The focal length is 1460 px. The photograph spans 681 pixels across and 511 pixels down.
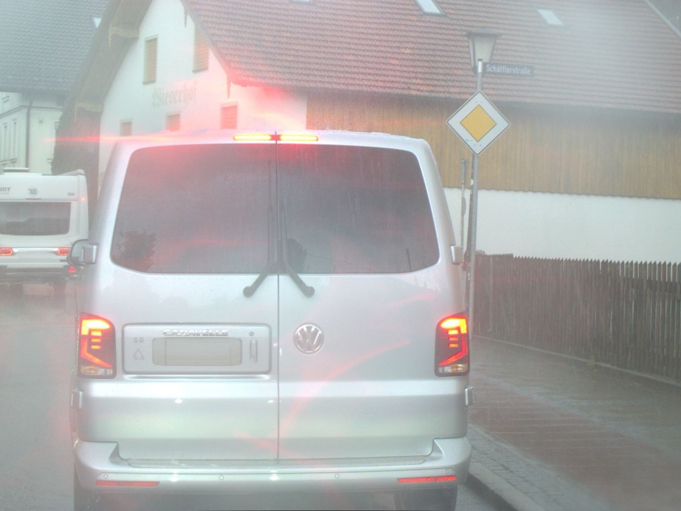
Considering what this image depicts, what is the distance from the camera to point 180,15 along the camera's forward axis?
40.7 m

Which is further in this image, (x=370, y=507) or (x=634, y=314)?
(x=634, y=314)

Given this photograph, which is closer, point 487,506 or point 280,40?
point 487,506

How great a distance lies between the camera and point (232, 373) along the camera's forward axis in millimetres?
6302

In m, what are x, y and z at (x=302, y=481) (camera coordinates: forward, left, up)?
(6.26, 0.16, -0.96)

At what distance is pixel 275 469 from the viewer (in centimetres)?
627

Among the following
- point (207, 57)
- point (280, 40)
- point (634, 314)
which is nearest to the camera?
point (634, 314)

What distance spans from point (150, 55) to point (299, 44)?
8.42 meters

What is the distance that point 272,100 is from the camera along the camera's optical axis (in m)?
35.1

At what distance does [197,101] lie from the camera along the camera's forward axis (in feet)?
129

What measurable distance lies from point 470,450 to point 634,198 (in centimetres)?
3299

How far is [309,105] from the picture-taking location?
3499cm

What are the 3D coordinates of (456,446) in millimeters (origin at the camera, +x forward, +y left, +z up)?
(6359, -506, -824)

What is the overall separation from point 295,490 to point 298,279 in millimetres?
896

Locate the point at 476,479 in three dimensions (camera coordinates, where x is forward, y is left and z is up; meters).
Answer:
(6.31, -0.58, -0.96)

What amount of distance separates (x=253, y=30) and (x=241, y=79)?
6.84 feet

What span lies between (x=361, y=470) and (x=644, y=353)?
788 cm

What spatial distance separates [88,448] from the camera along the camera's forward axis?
6159 millimetres

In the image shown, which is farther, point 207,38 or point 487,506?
point 207,38

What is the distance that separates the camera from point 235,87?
122 feet

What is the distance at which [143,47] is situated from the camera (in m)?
43.3

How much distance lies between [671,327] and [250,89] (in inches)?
956

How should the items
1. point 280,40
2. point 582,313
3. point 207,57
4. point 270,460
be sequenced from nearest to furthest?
point 270,460 → point 582,313 → point 280,40 → point 207,57
